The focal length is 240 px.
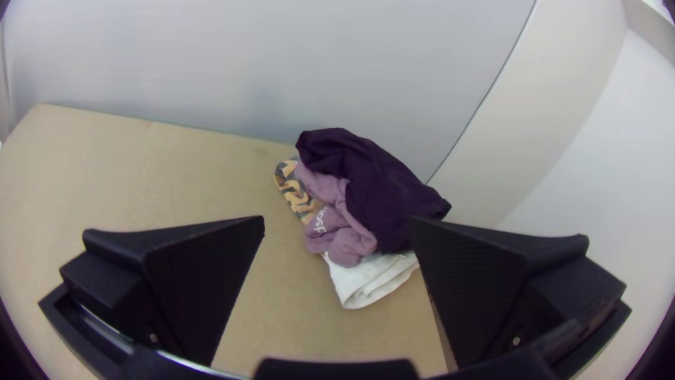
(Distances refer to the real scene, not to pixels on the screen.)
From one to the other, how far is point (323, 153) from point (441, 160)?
0.595m

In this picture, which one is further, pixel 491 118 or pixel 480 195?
pixel 480 195

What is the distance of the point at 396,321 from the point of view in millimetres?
322

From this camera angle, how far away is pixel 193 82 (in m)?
0.462

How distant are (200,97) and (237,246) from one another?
532 mm

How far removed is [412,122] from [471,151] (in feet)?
0.842

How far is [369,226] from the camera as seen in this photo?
312mm

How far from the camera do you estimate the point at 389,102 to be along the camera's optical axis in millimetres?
603

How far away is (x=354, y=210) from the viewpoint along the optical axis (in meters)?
0.328

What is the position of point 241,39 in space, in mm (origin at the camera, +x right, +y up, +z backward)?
(-201, 253, -429)

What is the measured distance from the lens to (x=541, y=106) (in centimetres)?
51.0

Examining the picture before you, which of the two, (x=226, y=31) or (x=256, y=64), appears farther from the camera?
(x=256, y=64)

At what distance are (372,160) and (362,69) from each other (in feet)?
0.902

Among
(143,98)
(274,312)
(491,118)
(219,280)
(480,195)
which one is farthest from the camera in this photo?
(480,195)

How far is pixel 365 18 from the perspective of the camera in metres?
0.445

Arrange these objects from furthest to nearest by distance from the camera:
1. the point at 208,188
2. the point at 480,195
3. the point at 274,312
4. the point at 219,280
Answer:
1. the point at 480,195
2. the point at 208,188
3. the point at 274,312
4. the point at 219,280

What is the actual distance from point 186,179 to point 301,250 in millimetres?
250

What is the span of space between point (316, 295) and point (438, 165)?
672 millimetres

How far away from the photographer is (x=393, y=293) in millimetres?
362

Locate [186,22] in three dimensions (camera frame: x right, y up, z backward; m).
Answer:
(-0.315, 0.290, -0.367)

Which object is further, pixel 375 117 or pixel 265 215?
pixel 375 117

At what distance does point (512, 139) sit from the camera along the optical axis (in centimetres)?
60.5

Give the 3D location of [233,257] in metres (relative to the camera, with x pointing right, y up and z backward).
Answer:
(-0.038, -0.035, -0.077)
